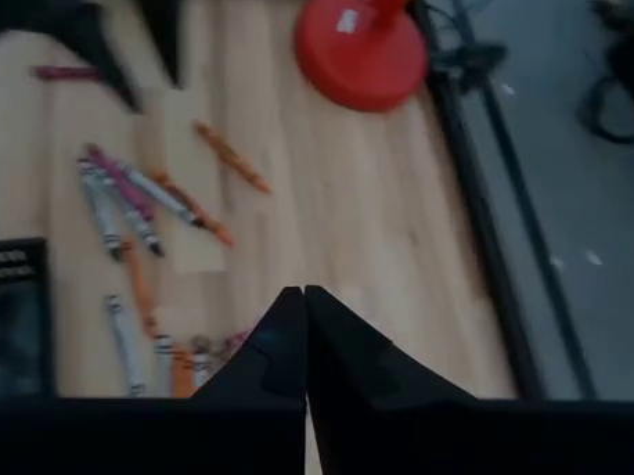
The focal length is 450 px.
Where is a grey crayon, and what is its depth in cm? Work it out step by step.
Location: (94, 191)
Opposite edges: (83, 158), (118, 259)
Span in the image = √((118 - 83)² + (259 - 158)²) = 107 px
True span ≈ 8.9 cm
Depth = focal length × true span / span in the image = 450 × 8.9 / 107 = 37.4 cm
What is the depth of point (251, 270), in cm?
37.9
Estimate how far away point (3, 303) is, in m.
0.319
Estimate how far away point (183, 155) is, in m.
0.397
